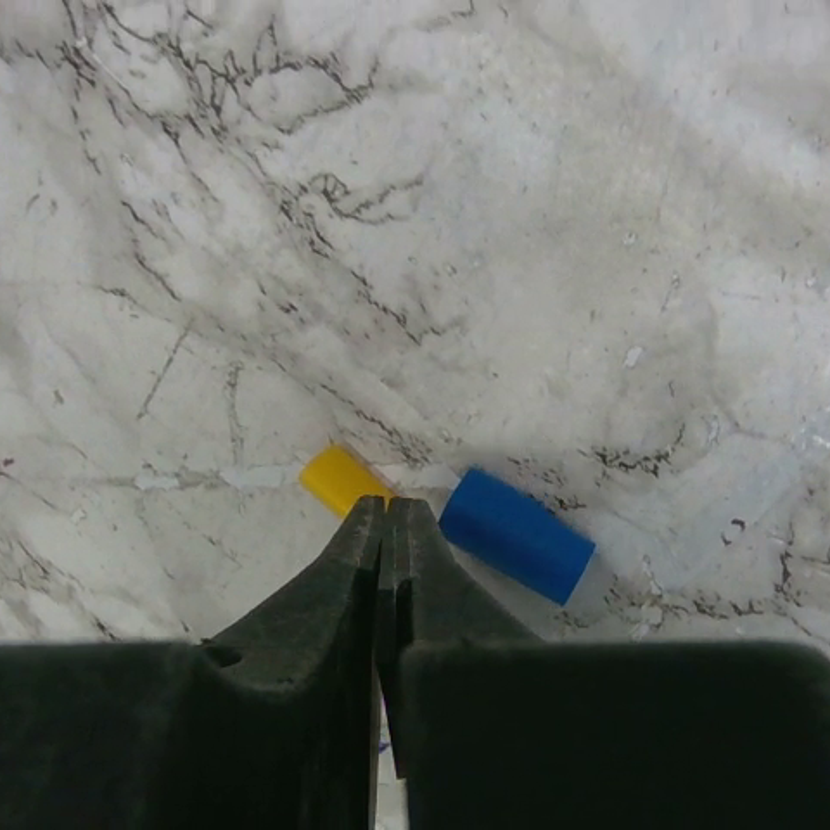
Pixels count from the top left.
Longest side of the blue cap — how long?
3.1 centimetres
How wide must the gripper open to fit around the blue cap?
1.6 centimetres
